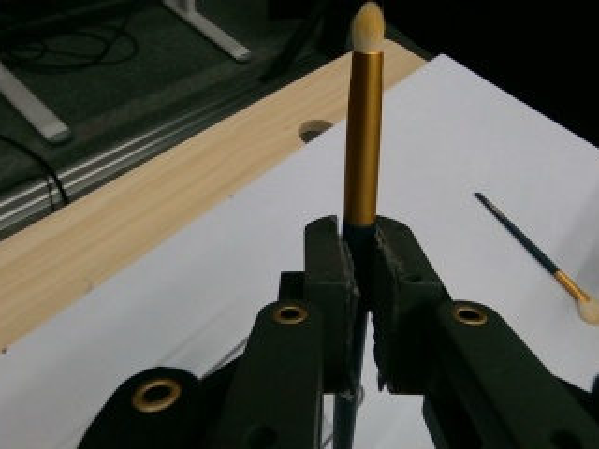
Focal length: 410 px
distant one of the spot at <30, 418>, the spot at <401, 348>:
The spot at <30, 418>
distant one of the spot at <276, 81>, the spot at <32, 304>:
The spot at <276, 81>
distant one of the spot at <133, 85>, the spot at <526, 427>:
The spot at <133, 85>
the spot at <249, 126> depth value:
463 mm
est. distance the spot at <32, 304> to the spot at <401, 348>:
333 mm
distance from the spot at <276, 81> to the spot at <526, 427>:
1599 mm
